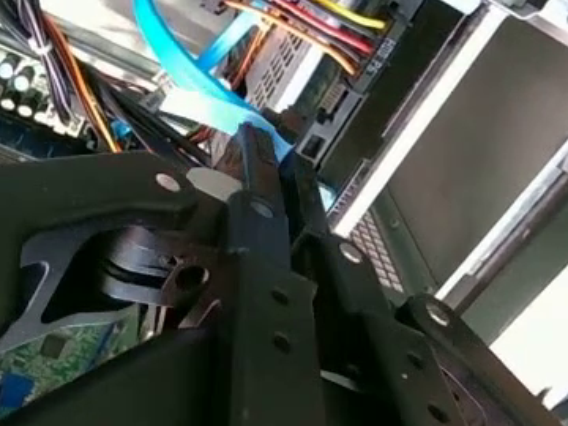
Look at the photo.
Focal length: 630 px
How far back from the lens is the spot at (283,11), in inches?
It's roughly 6.9 inches from the lens.
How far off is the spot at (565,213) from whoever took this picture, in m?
Looks like 0.199 metres.
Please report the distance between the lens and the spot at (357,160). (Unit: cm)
Roughly 20.6 centimetres from the viewpoint.
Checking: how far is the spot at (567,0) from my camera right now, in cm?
18.0 centimetres or so.
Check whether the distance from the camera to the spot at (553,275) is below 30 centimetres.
yes
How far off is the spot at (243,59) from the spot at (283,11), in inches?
Roughly 3.5 inches in a straight line.
